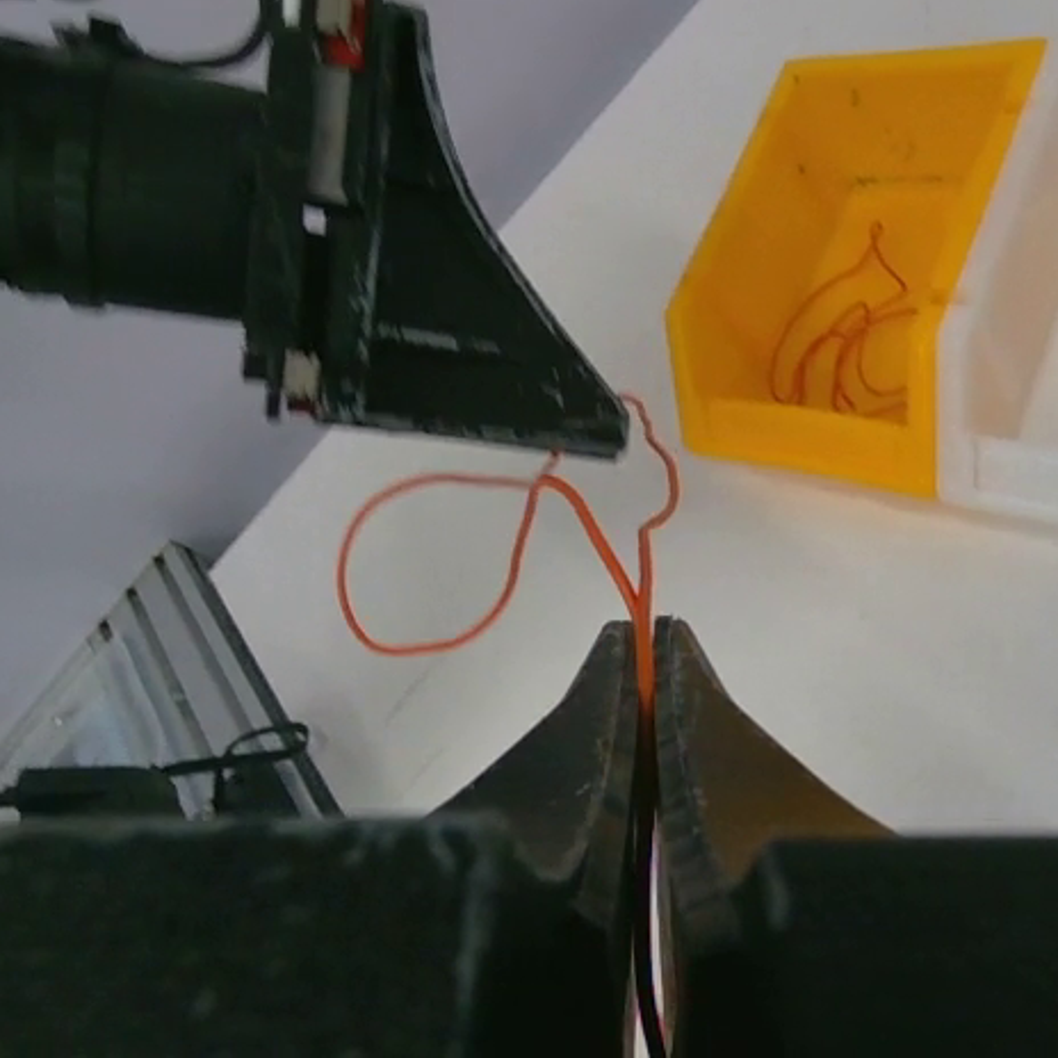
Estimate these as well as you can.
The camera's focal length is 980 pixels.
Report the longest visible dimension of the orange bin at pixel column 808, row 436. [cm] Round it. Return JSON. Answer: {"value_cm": 18}
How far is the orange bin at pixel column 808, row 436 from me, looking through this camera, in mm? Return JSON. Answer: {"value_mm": 398}
